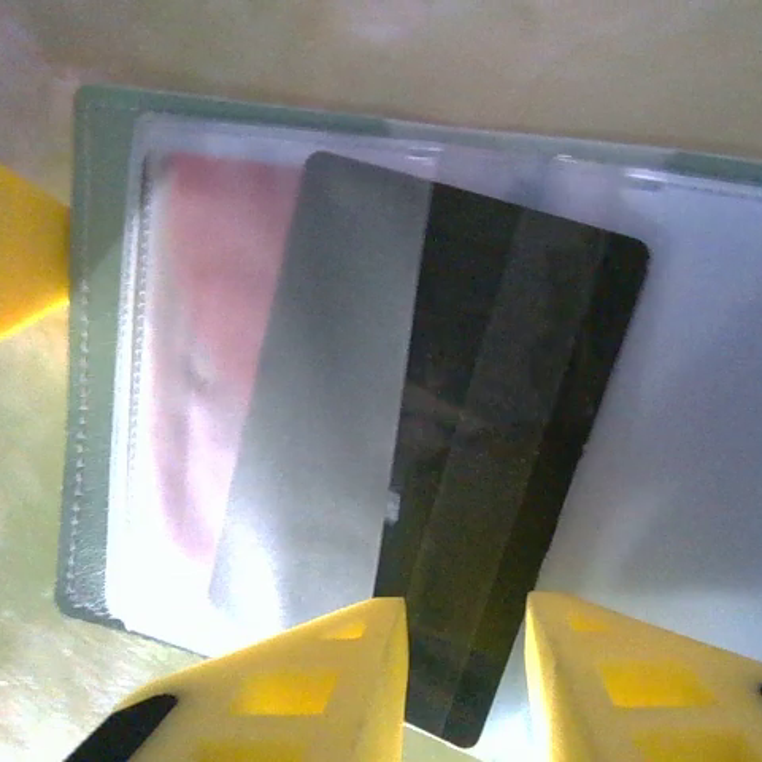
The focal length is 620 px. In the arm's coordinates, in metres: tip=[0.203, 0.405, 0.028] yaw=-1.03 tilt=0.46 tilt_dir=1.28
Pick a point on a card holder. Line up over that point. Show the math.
Card holder: at (91, 334)
Going straight down, the gripper lands at: (490, 588)
Error right in the image ~ -0.078 m
Error up in the image ~ 0.045 m
Image right, in the arm's axes = (cos(yaw), sin(yaw)) = (cos(-1.03), sin(-1.03)) = (0.515, -0.857)
Image up, in the arm's axes = (-sin(yaw), cos(yaw)) = (0.857, 0.515)
Move = error right * image right + error up * image up = -0.078 * (0.515, -0.857) + 0.045 * (0.857, 0.515) = (-0.002, 0.090) m
Goal = tip + move = (0.203, 0.405) + (-0.002, 0.090) = (0.201, 0.495) m
Distance to move = sqrt((-0.002)**2 + 0.090**2) = 0.090 m
Lined up before the move (within 0.02 m)? 0.090 >= 0.02, so no
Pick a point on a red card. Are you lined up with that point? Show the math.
Red card: at (205, 318)
Going straight down, the gripper lands at: (490, 588)
Error right in the image ~ -0.051 m
Error up in the image ~ 0.047 m
Image right, in the arm's axes = (cos(yaw), sin(yaw)) = (cos(-1.03), sin(-1.03)) = (0.515, -0.857)
Image up, in the arm's axes = (-sin(yaw), cos(yaw)) = (0.857, 0.515)
Move = error right * image right + error up * image up = -0.051 * (0.515, -0.857) + 0.047 * (0.857, 0.515) = (0.014, 0.068) m
Goal = tip + move = (0.203, 0.405) + (0.014, 0.068) = (0.217, 0.473) m
Distance to move = sqrt(0.014**2 + 0.068**2) = 0.069 m
Lined up (within 0.02 m)? 0.069 >= 0.02, so no
